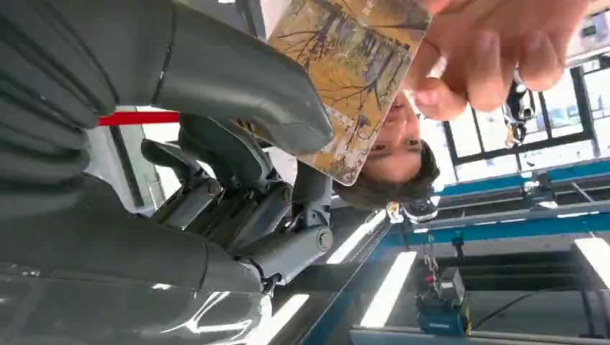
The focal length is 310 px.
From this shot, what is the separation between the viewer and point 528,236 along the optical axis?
11.436 feet

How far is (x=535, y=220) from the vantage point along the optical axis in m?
3.548

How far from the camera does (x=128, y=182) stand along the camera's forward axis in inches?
140.61

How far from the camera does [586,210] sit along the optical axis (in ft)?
10.949

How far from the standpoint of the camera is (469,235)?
3888 millimetres

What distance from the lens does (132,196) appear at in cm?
358.1

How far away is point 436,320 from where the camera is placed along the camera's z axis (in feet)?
6.461

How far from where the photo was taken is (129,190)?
357.1 cm

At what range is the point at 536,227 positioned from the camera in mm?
3471
